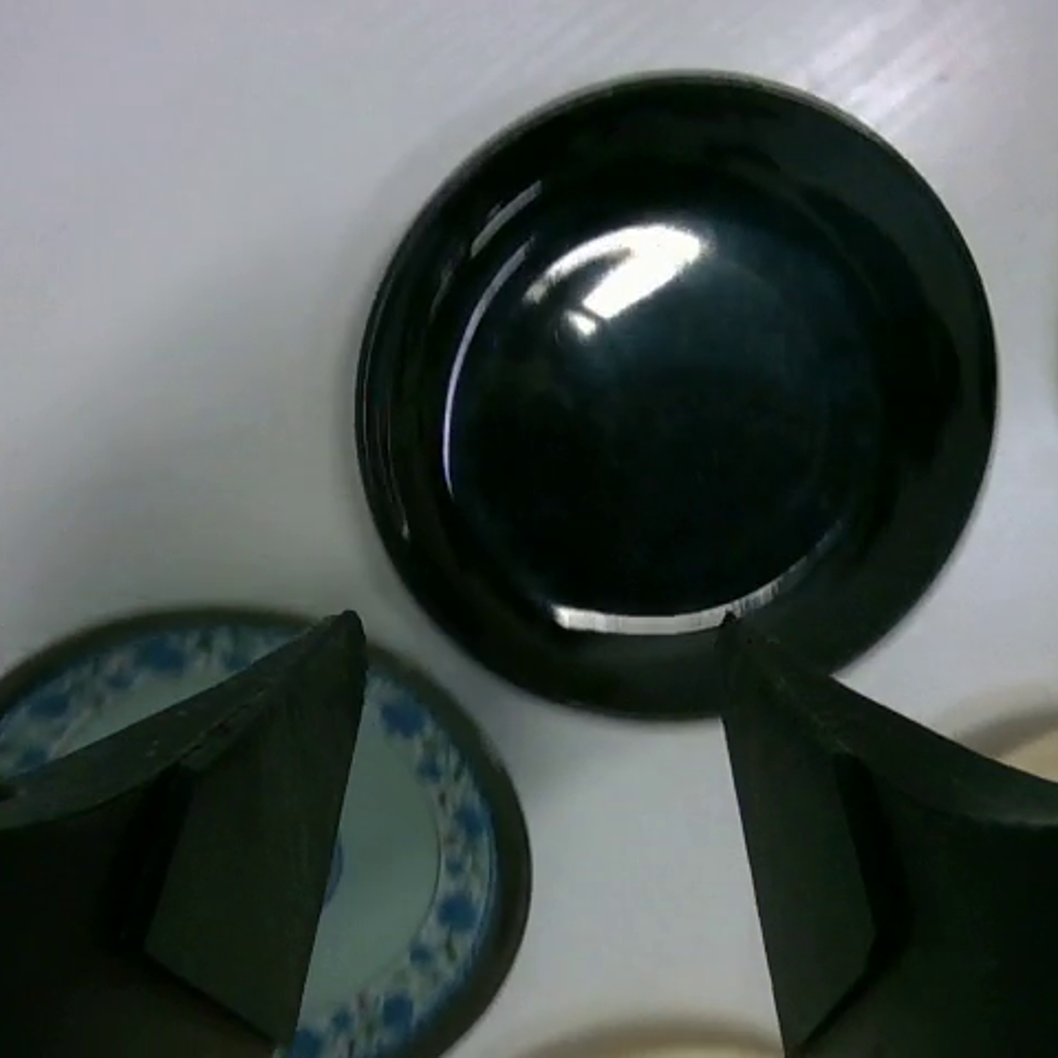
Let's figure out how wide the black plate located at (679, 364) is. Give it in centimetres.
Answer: About 15.4cm across.
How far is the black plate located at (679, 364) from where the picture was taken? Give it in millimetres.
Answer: 211mm.
